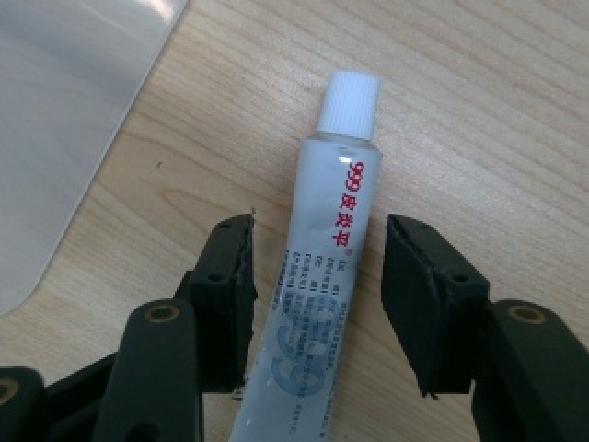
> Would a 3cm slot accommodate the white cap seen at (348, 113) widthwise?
yep
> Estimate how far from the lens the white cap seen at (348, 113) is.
10.7cm
